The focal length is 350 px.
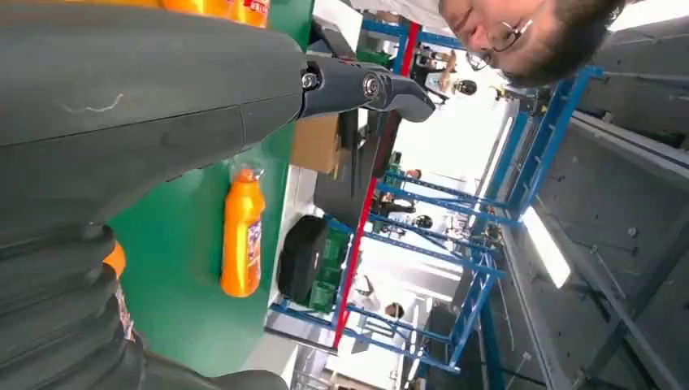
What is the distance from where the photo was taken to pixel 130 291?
19.34 inches

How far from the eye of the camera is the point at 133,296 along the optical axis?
0.50 meters

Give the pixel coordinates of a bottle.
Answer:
(243, 236)
